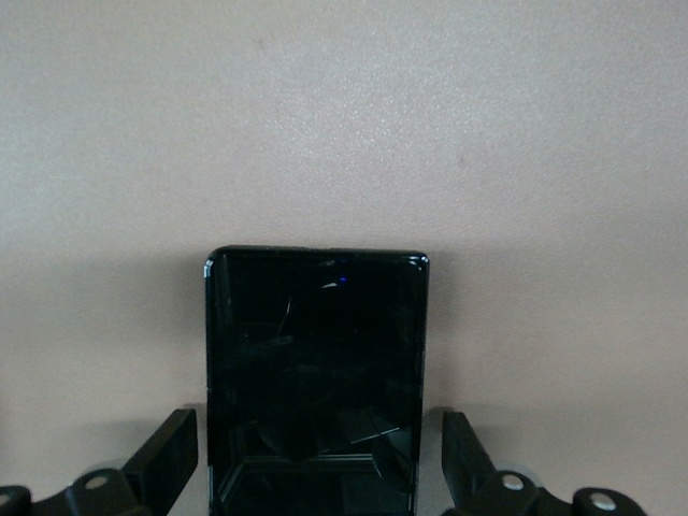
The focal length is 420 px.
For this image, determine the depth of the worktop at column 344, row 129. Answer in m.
0.13 m.
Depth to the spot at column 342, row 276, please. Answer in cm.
13 cm.
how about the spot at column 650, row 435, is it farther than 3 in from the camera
Yes.
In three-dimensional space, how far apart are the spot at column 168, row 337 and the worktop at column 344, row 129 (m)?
0.09 m.
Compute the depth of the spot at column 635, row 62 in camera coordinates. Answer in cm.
13 cm.
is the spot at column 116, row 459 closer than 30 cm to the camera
Yes.
